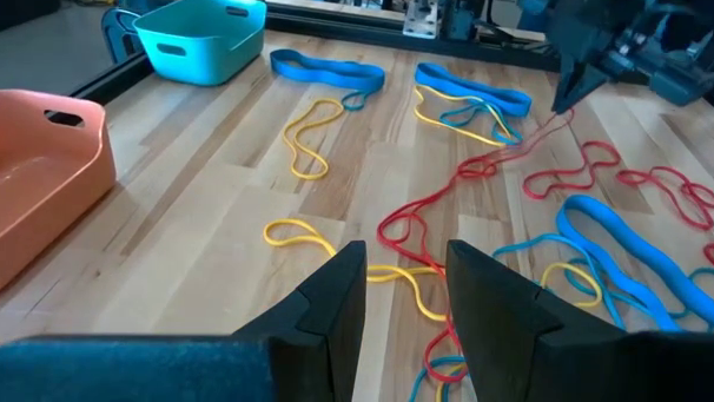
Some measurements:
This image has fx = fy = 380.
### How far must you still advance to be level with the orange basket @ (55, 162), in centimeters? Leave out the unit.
19.8

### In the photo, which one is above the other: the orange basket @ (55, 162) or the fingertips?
the orange basket @ (55, 162)

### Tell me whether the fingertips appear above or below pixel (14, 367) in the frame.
above

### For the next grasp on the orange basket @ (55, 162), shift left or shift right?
left

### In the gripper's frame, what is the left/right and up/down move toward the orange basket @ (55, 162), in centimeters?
left: 27.0, then down: 2.5

